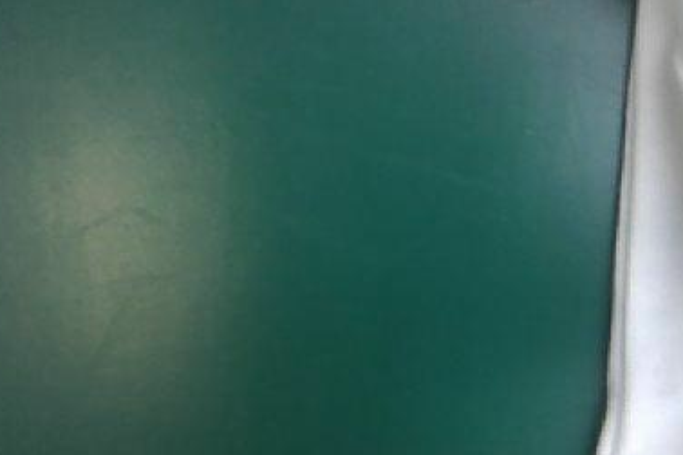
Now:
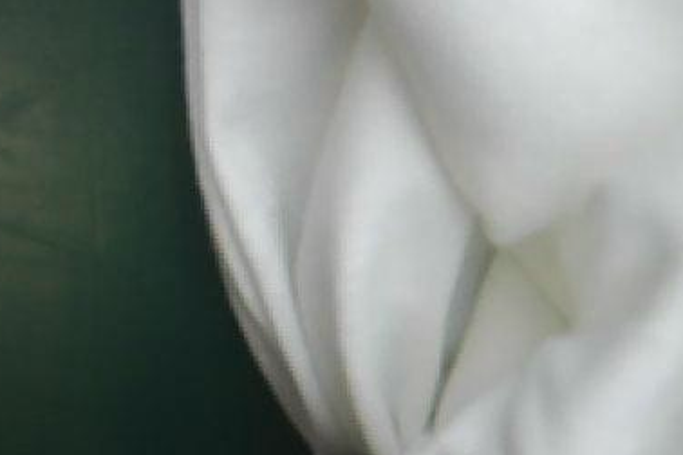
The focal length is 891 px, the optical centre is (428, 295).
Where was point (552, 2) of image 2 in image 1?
out of view
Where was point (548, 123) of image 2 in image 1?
out of view
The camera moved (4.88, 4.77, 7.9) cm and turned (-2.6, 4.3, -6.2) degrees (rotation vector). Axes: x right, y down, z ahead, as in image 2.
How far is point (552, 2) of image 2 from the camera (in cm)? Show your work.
Same point in image 1: out of view, so can't triangulate
Estimated depth ≈ 9.8 cm
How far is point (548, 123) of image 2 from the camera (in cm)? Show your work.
Same point in image 1: out of view, so can't triangulate
Estimated depth ≈ 10.1 cm
